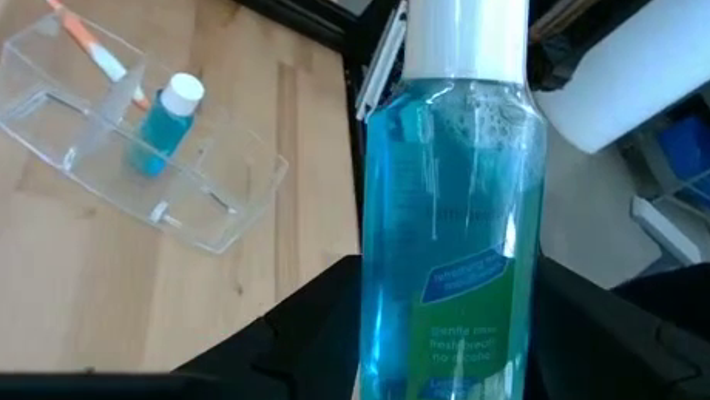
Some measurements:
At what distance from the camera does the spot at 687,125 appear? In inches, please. 128.1 inches
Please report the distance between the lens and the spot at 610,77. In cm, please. 285.2 centimetres
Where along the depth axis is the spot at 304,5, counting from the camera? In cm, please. 63.9 centimetres
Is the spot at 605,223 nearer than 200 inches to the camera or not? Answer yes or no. Yes
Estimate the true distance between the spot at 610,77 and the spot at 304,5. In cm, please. 276.9 centimetres
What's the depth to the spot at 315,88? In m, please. 0.591 metres
